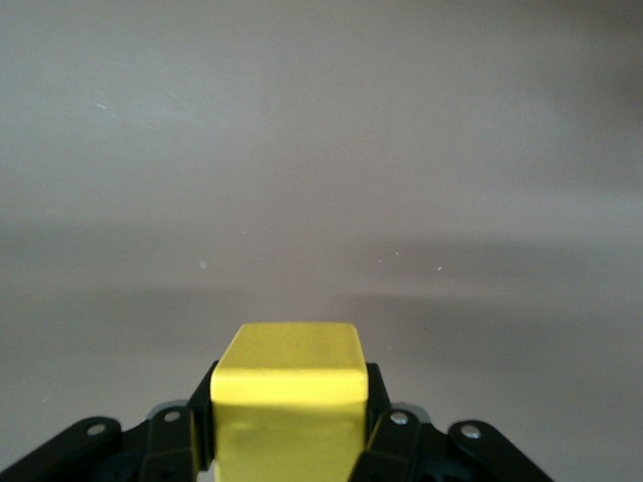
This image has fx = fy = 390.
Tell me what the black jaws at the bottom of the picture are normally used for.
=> They are used for gripping and holding objects.
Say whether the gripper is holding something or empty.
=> The gripper is holding something between its fingers.
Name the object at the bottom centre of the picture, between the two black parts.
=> A yellow block.
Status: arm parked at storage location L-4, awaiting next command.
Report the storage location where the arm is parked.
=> Location L-4.
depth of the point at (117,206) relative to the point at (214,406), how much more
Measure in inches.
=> 7.0
